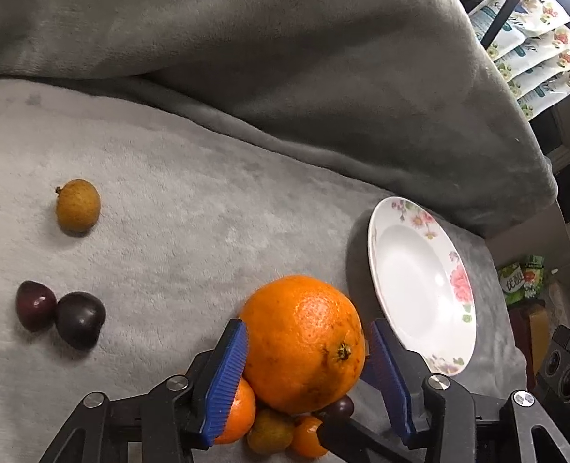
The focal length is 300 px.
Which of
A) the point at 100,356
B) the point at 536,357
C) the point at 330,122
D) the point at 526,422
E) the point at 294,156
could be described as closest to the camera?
the point at 526,422

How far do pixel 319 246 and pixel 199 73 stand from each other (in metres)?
0.165

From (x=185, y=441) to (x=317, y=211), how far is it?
20.8cm

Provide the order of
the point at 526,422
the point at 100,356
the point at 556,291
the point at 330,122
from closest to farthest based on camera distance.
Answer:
the point at 526,422 → the point at 100,356 → the point at 330,122 → the point at 556,291

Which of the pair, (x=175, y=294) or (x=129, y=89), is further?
(x=129, y=89)

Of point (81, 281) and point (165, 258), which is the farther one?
point (165, 258)

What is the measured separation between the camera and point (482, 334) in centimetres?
32.3

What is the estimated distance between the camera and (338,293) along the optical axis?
150 millimetres

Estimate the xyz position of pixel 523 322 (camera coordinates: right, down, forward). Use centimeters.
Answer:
(70.8, 26.5, 64.3)

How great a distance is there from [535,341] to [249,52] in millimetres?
977

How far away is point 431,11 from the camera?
155mm

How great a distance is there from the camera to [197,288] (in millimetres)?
163

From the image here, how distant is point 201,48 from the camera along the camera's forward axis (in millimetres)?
166

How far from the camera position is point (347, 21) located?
16.3 centimetres

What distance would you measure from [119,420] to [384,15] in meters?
0.254

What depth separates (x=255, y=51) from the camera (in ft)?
0.595

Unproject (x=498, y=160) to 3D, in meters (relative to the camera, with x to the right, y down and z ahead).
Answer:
(0.271, -0.097, 0.303)

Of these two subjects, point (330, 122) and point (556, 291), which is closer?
point (330, 122)

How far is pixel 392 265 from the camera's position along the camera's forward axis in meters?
0.264

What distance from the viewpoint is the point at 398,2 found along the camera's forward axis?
14.9 centimetres

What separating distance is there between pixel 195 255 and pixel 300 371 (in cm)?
9.1

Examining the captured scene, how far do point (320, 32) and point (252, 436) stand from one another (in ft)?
0.816

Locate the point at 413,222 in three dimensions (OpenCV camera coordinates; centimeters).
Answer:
(13.6, -1.0, 29.5)
